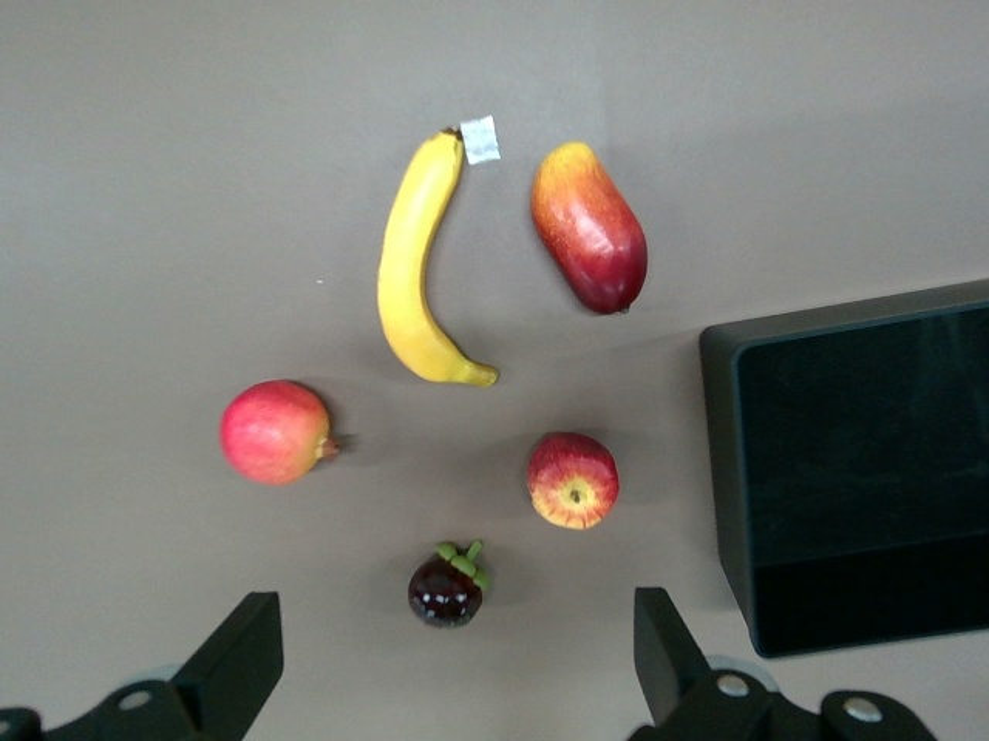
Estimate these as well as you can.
Operator: Looking through the wrist camera, on which side of the gripper would you not find the apple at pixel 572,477: right or left?
[1] right [2] left
Robot: [2]
Operator: If this photo were flipped upside down, would the oblong red-yellow fruit at pixel 589,227 appear above the apple?
[1] no [2] yes
Robot: [1]
Operator: Which way in the image should the oblong red-yellow fruit at pixel 589,227 be dragged so it ends up nearer the yellow banana, right or left?
[1] right [2] left
Robot: [2]
Operator: If the yellow banana were knocked directly away from the apple, would it slide toward the right or left edge of the picture?
[1] left [2] right
Robot: [1]
